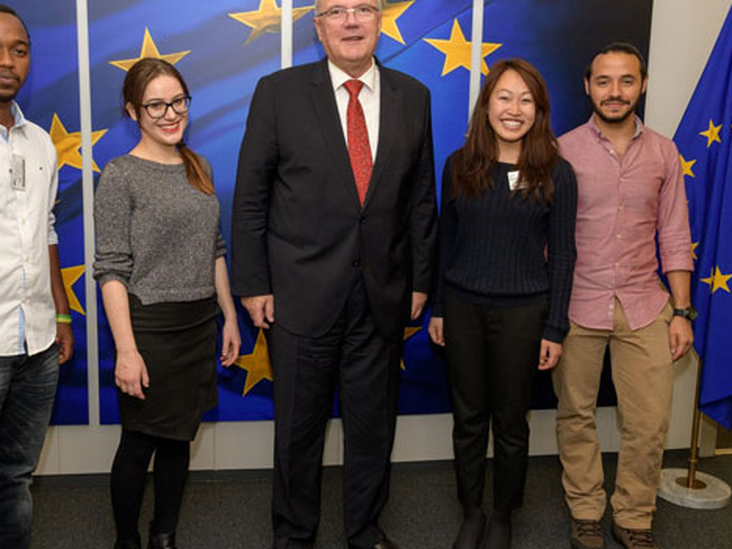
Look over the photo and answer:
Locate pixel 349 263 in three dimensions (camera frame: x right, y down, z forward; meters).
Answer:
(-0.05, -0.03, 2.21)

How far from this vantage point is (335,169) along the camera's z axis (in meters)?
2.17

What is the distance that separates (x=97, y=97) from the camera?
9.17 ft

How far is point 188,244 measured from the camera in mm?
2125

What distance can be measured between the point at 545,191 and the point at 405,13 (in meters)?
1.08

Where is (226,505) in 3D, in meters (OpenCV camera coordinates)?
(-0.57, 0.94, 2.93)

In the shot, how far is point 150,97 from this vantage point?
82.2 inches

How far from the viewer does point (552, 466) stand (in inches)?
133

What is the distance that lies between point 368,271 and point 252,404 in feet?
3.77

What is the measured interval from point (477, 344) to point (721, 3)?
204 centimetres

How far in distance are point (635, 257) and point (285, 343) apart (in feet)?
4.05

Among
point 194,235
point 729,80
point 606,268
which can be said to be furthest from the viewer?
point 729,80

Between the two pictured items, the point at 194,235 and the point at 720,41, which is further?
the point at 720,41

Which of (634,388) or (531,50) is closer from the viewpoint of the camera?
(634,388)

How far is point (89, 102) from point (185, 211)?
1.01m

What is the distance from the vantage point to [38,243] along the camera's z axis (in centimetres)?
199

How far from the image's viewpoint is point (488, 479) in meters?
3.25

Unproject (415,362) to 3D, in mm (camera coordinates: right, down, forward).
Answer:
(216, 385, 3205)

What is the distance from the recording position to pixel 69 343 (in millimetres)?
2214

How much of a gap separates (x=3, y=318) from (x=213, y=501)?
4.52ft

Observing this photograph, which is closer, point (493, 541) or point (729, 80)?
point (493, 541)

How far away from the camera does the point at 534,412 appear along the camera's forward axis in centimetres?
339

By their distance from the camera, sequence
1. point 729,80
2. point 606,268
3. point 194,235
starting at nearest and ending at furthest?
point 194,235 → point 606,268 → point 729,80
